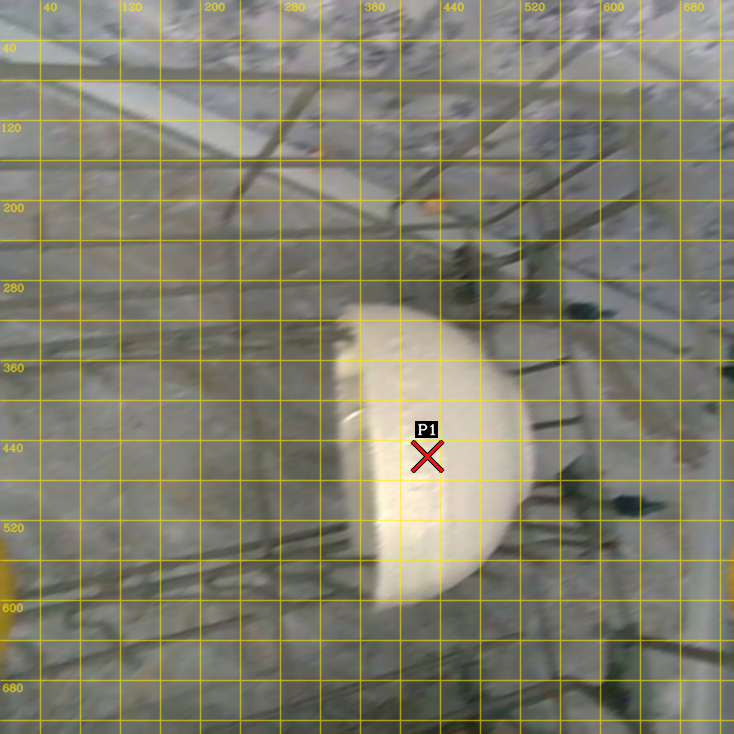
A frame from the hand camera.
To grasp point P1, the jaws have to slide right.
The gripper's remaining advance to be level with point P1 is 5 inches.
